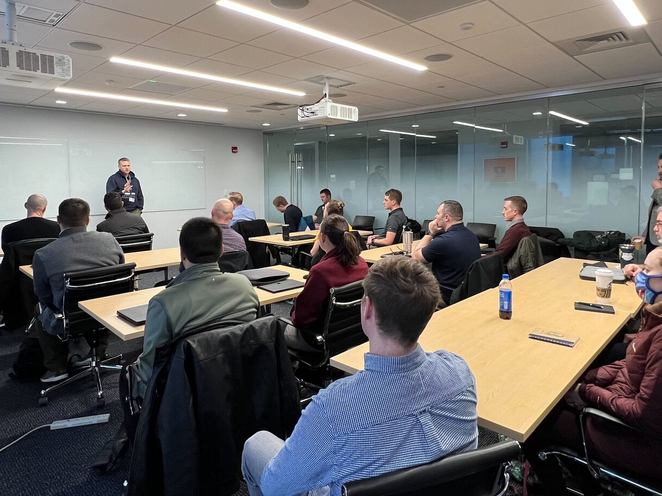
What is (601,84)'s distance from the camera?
5.98 meters

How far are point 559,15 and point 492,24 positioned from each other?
0.50 metres

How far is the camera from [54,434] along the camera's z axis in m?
2.77

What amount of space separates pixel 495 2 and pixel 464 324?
2393 millimetres

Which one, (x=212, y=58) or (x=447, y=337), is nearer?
(x=447, y=337)

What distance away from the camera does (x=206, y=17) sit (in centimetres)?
333

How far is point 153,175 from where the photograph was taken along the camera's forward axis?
890cm

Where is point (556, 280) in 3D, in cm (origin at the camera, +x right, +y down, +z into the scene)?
(167, 22, 336)

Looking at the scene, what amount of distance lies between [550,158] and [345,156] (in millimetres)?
4206

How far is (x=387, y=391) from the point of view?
1.04 m

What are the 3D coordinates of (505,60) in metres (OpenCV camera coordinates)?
(1.92, -2.08, 4.73)

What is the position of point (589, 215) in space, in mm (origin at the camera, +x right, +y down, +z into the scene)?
(3782, -503, 6516)

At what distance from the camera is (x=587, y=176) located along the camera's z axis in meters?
6.47

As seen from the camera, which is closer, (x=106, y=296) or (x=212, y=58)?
(x=106, y=296)

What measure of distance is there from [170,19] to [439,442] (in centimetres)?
358

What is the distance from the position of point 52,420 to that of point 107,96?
5.09 meters

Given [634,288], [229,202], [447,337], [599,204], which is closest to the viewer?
[447,337]

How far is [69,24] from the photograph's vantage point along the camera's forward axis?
3454mm

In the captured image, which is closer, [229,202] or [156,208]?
[229,202]

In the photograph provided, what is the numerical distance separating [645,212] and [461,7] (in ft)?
14.7

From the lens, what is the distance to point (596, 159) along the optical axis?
20.9ft

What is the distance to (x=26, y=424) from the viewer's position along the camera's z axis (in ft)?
9.40

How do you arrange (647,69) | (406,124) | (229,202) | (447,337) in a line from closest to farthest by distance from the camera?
(447,337) < (229,202) < (647,69) < (406,124)
